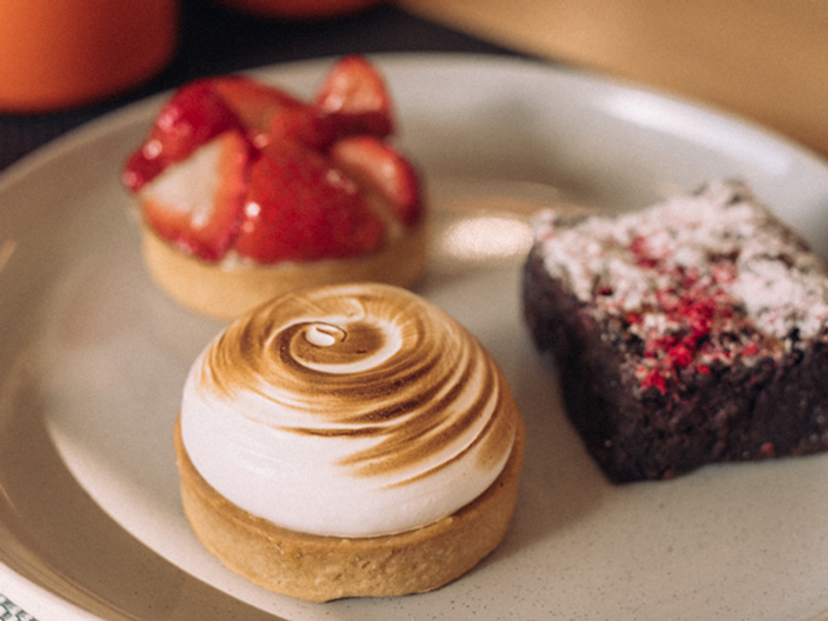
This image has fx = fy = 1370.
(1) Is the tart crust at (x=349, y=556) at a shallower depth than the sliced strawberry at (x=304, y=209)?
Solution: yes
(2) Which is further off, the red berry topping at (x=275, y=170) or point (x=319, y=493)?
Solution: the red berry topping at (x=275, y=170)
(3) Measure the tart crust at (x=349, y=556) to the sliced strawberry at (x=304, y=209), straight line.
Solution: 10.4 centimetres
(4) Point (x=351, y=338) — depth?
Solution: 30.1 centimetres
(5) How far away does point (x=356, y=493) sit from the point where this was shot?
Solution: 28.0 centimetres
